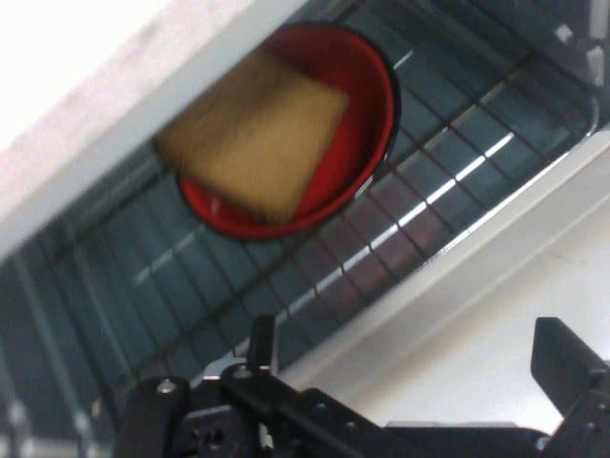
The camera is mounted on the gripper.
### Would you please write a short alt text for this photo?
A robot's gripper near an open compartment with a wire rack, where a flat brown item rests in a round dish.

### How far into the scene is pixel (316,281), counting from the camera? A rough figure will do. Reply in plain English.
Maybe 406 mm.

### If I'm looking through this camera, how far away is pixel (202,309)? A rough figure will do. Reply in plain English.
Close to 429 mm.

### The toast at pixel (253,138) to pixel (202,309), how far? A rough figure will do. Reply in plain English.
Roughly 132 mm in a straight line.

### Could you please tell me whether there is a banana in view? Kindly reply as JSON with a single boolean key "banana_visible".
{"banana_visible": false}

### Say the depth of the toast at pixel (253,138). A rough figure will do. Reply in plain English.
Roughly 421 mm from the viewpoint.

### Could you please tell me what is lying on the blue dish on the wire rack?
The dish on the rack is actually red with a dark rim, and a flat, brown, squarish item that looks like a slice of bread is lying on it.

